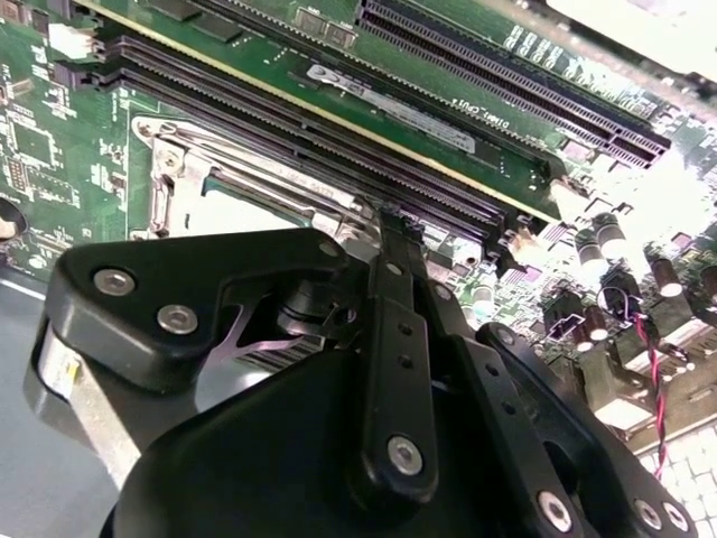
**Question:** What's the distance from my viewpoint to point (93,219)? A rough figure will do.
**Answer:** 19 centimetres

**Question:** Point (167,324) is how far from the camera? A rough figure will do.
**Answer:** 7 centimetres

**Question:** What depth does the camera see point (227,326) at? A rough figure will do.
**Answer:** 9 centimetres

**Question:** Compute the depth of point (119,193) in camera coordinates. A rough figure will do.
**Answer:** 18 centimetres

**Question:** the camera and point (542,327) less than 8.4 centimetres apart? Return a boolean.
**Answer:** False

